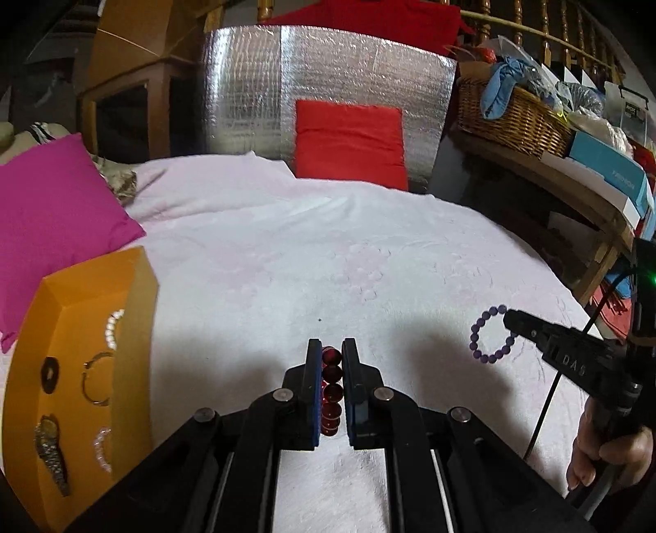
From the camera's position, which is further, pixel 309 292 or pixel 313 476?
pixel 309 292

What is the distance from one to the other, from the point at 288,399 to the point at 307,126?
3.020 ft

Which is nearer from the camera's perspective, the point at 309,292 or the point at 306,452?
the point at 306,452

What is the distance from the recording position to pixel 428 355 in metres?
0.25

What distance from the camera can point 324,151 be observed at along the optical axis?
756mm

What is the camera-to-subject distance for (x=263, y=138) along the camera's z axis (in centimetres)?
88.0

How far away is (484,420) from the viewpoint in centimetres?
18.7

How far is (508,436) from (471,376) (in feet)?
0.28

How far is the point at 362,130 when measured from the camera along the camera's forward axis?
779mm

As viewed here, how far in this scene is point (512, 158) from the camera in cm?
56.6

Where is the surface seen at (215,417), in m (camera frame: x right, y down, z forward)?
(-0.036, 0.043, 0.066)

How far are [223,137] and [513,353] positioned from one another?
1132mm

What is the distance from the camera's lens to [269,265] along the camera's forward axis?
1.137 feet

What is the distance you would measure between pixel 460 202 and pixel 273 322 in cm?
119.9

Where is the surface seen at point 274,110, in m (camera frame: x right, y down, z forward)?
(-0.207, -0.668, 0.802)

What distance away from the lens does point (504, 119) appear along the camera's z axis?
1.666ft

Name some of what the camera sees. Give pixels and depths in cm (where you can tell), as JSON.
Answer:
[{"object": "dark disc", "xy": [50, 374]}, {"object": "pale pink embossed blanket", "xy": [369, 263], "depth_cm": 37.4}, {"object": "wristwatch", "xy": [51, 451]}, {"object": "red cushion", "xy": [351, 144], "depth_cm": 76.7}, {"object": "sparkling band", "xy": [101, 449]}, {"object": "magenta cushion", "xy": [53, 222]}]
